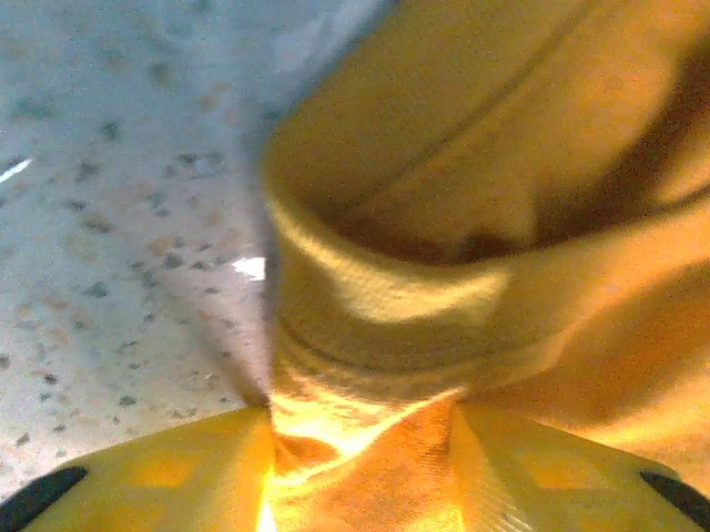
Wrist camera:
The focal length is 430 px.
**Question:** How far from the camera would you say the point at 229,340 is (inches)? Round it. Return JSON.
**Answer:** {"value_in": 3}

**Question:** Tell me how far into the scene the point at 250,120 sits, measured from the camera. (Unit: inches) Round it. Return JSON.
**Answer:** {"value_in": 2}

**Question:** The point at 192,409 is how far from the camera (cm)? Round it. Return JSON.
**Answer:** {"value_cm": 8}

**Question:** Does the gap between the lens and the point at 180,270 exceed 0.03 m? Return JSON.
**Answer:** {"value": true}

